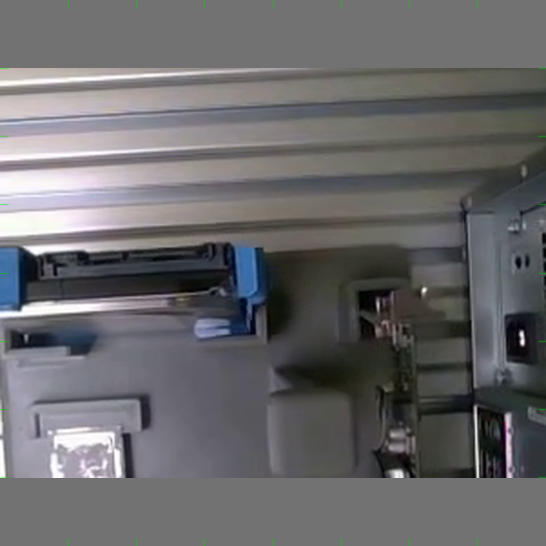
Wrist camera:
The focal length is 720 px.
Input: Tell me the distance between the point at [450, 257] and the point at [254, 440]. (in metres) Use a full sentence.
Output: The point at [450, 257] and the point at [254, 440] sit about 0.141 meters from each other.
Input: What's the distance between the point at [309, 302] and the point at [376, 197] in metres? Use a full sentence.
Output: The actual distance between the point at [309, 302] and the point at [376, 197] is close to 0.067 meters.
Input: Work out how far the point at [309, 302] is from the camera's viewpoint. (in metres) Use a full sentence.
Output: The point at [309, 302] lies at roughly 0.372 meters from the camera.
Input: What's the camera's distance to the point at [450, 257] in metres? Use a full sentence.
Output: The picture puts the point at [450, 257] at a depth of 0.384 meters.
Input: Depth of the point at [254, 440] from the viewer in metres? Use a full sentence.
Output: Seen from the camera, the point at [254, 440] lies at a depth of 0.364 meters.
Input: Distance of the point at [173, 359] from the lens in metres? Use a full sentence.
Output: The range from the camera to the point at [173, 359] is 0.365 meters.
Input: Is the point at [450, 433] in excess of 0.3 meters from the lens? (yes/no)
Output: yes
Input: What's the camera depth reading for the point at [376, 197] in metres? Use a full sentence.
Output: The depth of the point at [376, 197] is 0.385 meters.
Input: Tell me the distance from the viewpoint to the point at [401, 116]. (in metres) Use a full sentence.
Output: The range from the camera to the point at [401, 116] is 0.389 meters.
